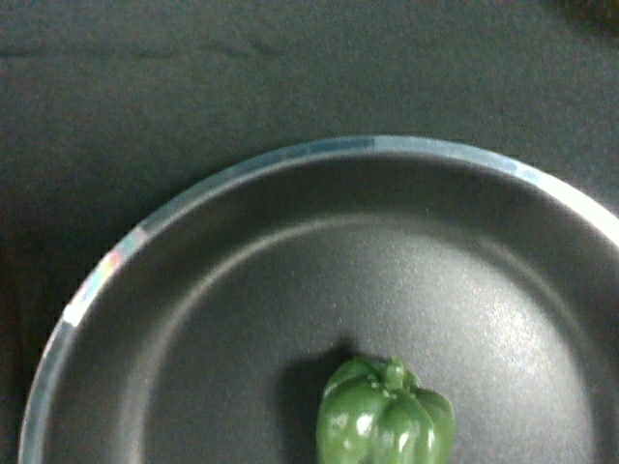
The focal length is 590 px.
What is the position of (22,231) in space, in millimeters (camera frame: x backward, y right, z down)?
(-232, -113, -1)

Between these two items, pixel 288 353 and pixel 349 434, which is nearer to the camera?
pixel 349 434

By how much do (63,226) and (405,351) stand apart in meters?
0.142

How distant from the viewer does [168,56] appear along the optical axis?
231mm

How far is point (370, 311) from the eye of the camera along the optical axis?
0.228 metres

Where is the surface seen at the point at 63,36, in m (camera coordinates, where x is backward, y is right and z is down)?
(-0.232, -0.096, -0.077)

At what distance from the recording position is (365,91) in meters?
0.231

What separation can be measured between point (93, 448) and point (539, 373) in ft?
0.552

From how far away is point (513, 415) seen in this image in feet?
0.747

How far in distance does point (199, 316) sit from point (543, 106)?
0.156 metres

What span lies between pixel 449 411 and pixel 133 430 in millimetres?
117

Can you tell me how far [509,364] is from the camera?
0.227m

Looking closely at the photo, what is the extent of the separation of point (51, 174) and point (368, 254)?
5.03 inches

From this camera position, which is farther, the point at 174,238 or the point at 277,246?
the point at 277,246

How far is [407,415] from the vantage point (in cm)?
18.7

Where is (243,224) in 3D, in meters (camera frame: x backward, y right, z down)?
(-0.213, -0.024, -0.003)

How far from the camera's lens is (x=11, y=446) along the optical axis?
0.232 meters

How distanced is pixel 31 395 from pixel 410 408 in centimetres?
12.4

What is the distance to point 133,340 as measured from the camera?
21.7 cm

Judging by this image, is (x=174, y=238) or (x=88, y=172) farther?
(x=88, y=172)

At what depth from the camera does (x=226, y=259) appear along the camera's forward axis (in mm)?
223
